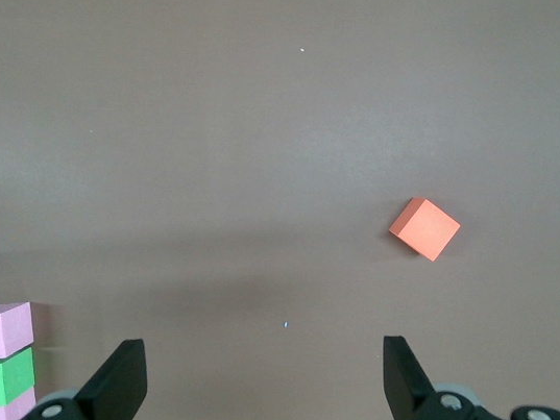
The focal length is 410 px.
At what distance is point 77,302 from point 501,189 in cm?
65.7

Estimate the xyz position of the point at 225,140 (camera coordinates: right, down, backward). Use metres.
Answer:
(-0.080, -0.104, -0.597)

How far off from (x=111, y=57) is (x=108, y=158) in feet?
0.496

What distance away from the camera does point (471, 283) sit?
589 millimetres

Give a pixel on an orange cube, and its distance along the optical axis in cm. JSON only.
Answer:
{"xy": [424, 228], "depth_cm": 53.0}

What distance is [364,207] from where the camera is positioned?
0.592 metres

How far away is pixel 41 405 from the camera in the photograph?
10.8cm

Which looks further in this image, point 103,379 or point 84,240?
point 84,240

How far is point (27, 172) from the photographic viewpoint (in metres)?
0.618

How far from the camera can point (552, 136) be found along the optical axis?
0.568 meters

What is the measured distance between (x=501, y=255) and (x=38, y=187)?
0.701 m

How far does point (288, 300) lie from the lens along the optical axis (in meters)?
0.607

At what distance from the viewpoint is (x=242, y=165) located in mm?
598

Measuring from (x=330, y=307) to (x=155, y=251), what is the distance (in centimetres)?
27.4

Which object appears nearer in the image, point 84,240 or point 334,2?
point 334,2

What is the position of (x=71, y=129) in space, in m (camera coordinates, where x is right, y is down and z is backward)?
(-0.314, -0.121, -0.610)

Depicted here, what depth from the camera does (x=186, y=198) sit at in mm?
606

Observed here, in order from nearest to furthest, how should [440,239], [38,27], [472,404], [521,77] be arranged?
1. [472,404]
2. [440,239]
3. [521,77]
4. [38,27]
